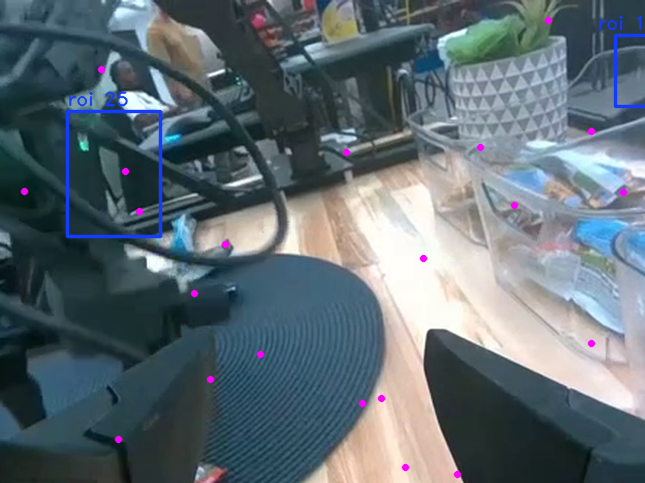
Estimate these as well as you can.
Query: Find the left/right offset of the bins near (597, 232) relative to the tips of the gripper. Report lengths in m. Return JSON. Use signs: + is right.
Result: {"right_m": 0.220}
